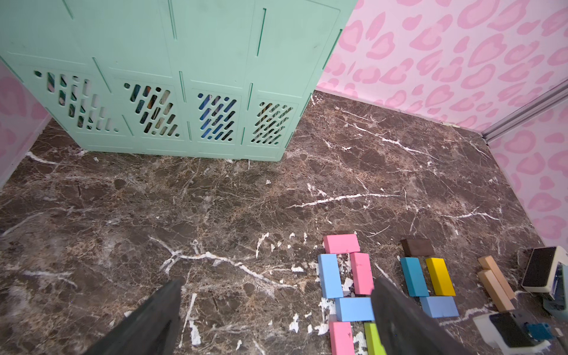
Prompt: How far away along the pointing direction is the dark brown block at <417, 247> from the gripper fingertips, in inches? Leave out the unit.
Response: 9.1

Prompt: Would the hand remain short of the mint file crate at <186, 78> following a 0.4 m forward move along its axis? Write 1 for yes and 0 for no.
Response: 0

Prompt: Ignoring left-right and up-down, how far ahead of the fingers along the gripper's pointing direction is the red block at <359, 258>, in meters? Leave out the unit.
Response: 0.184

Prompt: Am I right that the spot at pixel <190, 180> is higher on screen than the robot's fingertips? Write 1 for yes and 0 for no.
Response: 1

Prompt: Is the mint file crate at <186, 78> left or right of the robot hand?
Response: left

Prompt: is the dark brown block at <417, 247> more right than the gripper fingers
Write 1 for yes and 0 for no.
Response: 1

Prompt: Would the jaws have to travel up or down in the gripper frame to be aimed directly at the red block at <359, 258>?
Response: down

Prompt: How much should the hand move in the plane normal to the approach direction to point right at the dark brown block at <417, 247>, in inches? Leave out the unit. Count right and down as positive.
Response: (11.0, 8.1)

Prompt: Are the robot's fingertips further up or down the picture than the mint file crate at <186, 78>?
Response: down

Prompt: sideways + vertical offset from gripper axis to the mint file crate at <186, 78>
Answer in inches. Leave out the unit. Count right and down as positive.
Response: (-4.2, -3.1)

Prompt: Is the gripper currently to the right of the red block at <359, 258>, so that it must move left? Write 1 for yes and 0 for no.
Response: 0

